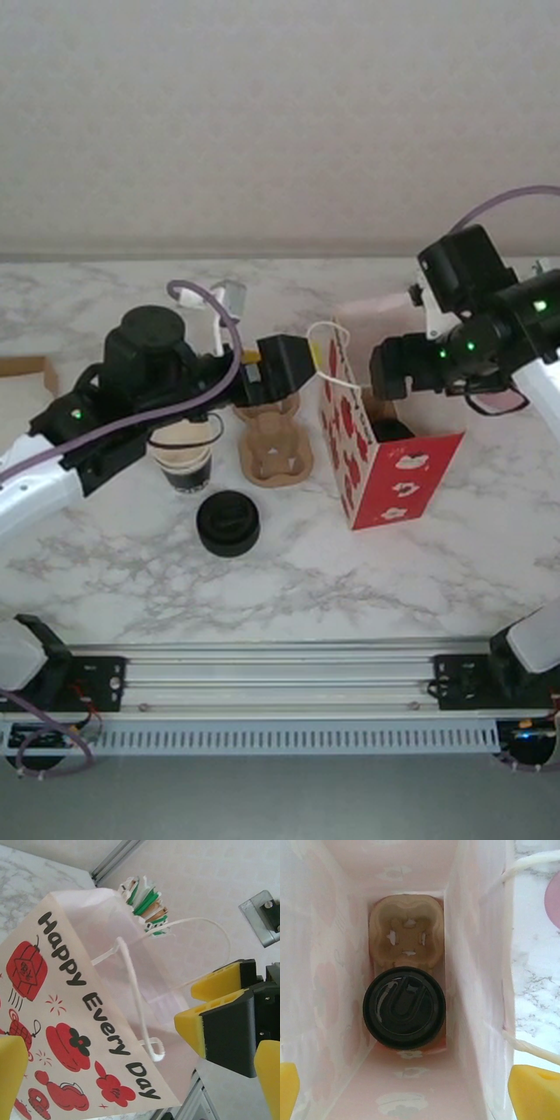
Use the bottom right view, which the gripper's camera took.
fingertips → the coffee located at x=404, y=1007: 5.7 inches
